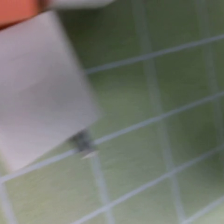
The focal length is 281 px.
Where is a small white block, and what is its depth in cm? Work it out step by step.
Pixel: (42, 89)
Opposite edges: (15, 25), (54, 147)
Span in the image = sqrt((54 - 15)**2 + (147 - 25)**2) = 128 px
Physical span ~ 5.4 cm
Depth = focal length * physical span / span in the image = 281 * 5.4 / 128 = 11.9 cm
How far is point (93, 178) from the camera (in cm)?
17.0
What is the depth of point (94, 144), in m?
0.17
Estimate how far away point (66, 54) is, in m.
0.13
